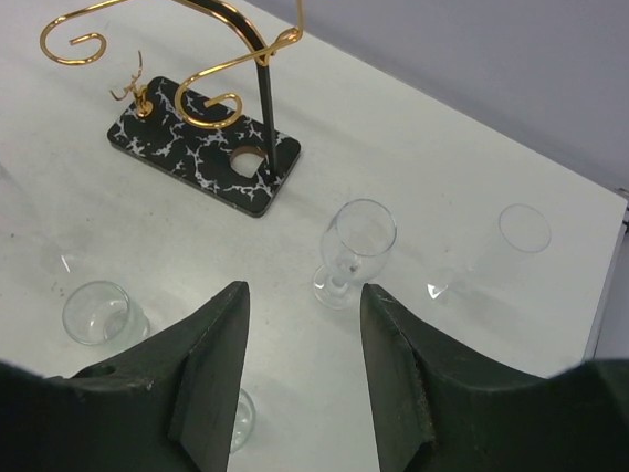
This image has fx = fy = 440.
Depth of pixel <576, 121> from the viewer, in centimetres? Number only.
66.7

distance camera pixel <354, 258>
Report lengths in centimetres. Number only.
41.8

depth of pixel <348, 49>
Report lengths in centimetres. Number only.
77.4

